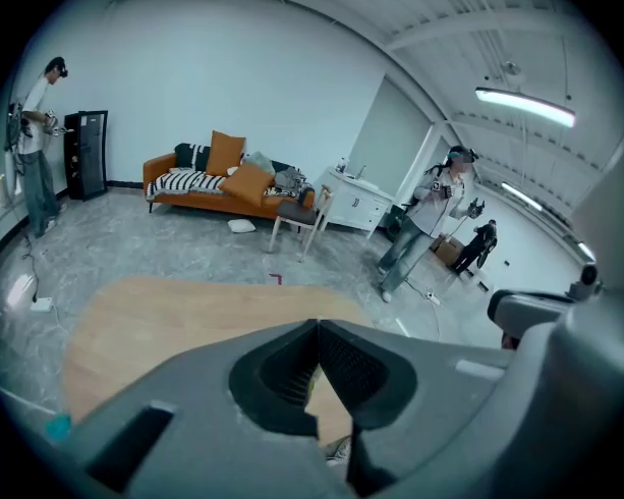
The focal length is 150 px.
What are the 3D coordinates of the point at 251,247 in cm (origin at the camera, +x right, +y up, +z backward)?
(-55.0, 1.2, -135.8)

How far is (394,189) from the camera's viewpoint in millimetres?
2751

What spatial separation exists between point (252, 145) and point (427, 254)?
13.610ft

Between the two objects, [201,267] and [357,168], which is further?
[357,168]

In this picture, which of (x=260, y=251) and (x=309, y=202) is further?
(x=309, y=202)

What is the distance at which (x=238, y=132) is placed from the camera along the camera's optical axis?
55.68 inches

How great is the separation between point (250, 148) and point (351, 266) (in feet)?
6.05

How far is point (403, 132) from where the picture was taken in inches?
79.17

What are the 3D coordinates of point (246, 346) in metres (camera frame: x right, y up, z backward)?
(-0.035, -0.052, -0.072)

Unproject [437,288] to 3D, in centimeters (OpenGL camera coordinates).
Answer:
(196.3, -64.0, -198.4)

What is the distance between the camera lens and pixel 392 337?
0.07 m

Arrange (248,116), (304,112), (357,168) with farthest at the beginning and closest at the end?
(357,168), (304,112), (248,116)

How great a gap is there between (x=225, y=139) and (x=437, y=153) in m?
4.02

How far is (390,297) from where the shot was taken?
139.9 centimetres

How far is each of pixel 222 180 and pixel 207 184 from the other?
0.628 feet

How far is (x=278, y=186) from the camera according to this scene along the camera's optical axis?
1.71 m

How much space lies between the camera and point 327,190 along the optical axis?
1.32 metres

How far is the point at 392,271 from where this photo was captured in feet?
4.74

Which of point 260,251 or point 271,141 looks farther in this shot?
point 271,141

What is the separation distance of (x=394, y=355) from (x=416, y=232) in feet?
5.34

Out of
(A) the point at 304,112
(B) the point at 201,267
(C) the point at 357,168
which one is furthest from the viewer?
(C) the point at 357,168

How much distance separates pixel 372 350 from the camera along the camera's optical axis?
0.07 meters

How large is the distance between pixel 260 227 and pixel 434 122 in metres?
3.77
